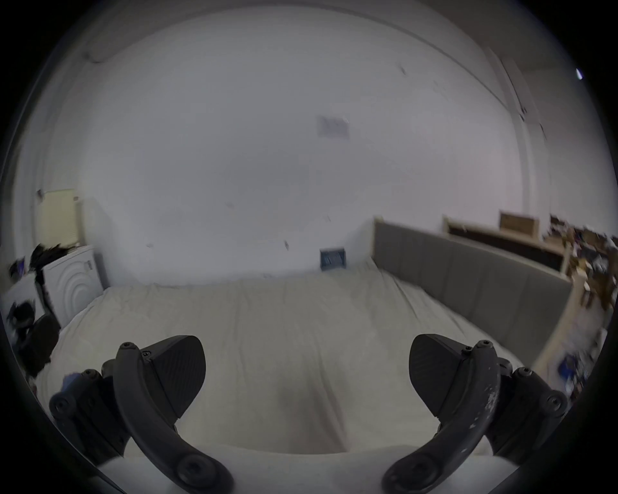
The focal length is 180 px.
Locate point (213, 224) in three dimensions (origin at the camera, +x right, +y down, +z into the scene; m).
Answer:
(-0.594, -0.146, 1.037)

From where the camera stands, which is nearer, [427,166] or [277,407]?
[277,407]

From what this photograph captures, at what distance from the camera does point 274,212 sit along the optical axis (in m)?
1.10

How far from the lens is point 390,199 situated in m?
1.25

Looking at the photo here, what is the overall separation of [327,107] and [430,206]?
1152 millimetres

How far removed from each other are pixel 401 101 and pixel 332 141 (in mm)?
795

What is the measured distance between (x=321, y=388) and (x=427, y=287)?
1.996 feet

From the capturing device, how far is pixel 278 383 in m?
0.39

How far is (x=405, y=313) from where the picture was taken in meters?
0.61

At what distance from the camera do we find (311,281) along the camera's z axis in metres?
1.00

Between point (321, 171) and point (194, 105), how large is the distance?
1.01m

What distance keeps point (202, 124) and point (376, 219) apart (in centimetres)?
131.9

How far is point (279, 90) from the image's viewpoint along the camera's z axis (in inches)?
35.97

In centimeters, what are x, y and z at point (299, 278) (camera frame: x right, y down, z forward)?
(-5.6, 17.8, 104.2)

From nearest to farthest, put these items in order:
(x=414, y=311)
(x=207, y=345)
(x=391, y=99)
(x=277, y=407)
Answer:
(x=277, y=407) < (x=207, y=345) < (x=414, y=311) < (x=391, y=99)

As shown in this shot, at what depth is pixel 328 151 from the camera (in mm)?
1080

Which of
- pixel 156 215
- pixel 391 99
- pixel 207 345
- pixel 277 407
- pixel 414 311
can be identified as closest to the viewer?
pixel 277 407

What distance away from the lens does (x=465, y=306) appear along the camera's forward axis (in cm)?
47.5

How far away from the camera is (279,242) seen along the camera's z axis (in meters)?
1.15

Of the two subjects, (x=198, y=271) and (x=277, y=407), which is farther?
(x=198, y=271)

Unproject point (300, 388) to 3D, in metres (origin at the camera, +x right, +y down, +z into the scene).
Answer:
(-0.023, 0.357, 0.373)

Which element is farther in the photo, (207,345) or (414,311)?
(414,311)

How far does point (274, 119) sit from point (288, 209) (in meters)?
0.60
